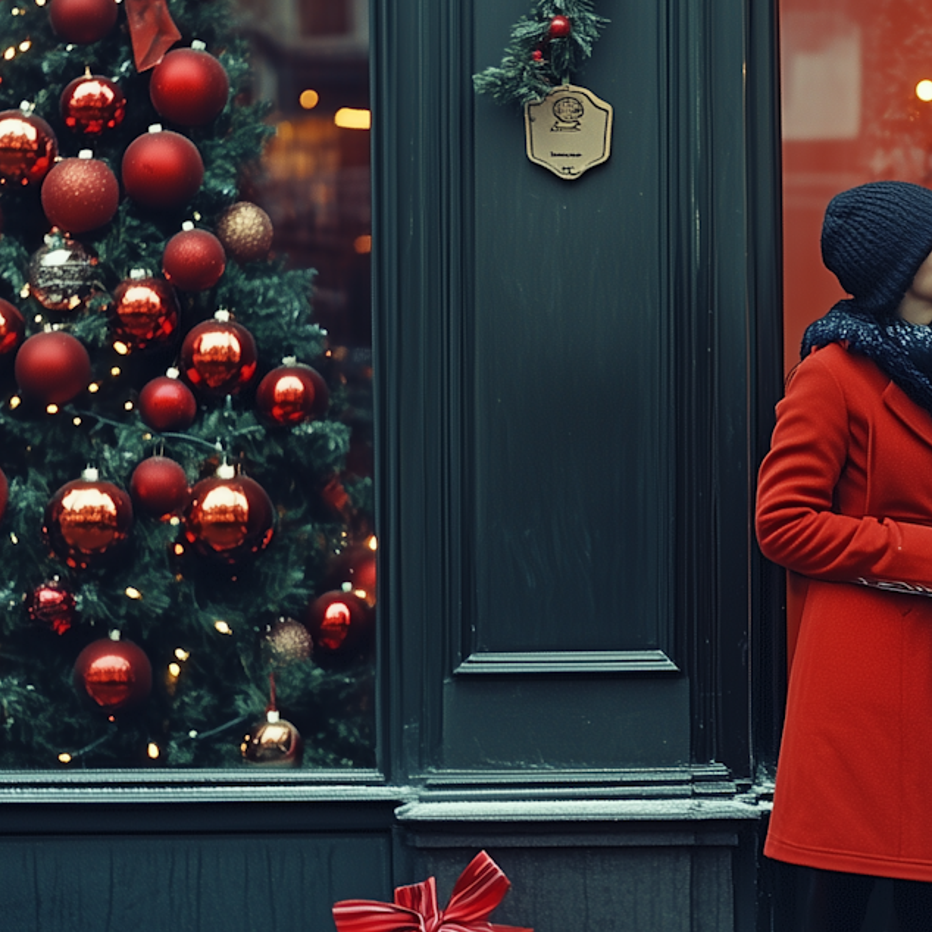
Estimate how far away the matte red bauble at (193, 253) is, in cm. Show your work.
Opposite edges: (188, 223), (188, 292)
Real size ≈ 18.3 cm
Size in pixels = 292 - 223 = 69 px
Focal length ≈ 2090 px
Distance = focal length * real size / size in pixels = 2090 * 18.3 / 69 = 554.3 cm
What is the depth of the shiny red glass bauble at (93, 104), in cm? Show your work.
Opposite edges: (59, 104), (126, 104)
Real size ≈ 17.7 cm
Size in pixels = 126 - 59 = 67 px
Distance = focal length * real size / size in pixels = 2090 * 17.7 / 67 = 552.1 cm
